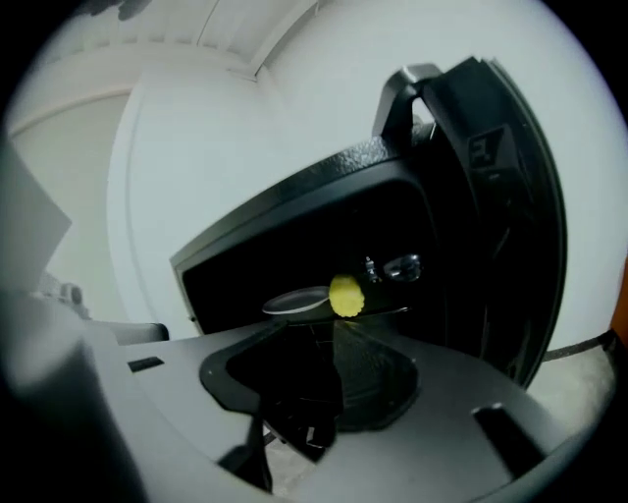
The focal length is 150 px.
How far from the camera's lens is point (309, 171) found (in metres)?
0.103

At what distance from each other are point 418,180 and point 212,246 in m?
0.203

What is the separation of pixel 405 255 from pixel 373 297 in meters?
0.094

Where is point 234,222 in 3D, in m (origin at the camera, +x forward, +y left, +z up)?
(0.133, 0.078, 0.026)

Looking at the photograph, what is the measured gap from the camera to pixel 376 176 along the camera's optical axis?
0.090 metres

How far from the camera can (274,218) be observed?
0.119 meters

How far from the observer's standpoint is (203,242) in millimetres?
156

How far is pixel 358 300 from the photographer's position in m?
0.193

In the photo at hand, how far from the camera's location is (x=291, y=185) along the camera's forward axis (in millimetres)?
109

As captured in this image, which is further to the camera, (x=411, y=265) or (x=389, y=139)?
(x=411, y=265)

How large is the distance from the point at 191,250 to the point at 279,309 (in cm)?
19.3

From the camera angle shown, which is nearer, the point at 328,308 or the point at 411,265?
the point at 411,265

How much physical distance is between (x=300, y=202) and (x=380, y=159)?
6.5 cm

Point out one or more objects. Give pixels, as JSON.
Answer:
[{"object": "plate", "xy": [294, 301]}]

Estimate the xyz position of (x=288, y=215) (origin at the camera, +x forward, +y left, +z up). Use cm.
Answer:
(11.5, 2.0, 2.7)

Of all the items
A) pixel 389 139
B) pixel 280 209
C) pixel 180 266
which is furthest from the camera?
pixel 180 266

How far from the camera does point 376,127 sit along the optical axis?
0.274 ft

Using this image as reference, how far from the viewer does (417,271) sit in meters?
0.118
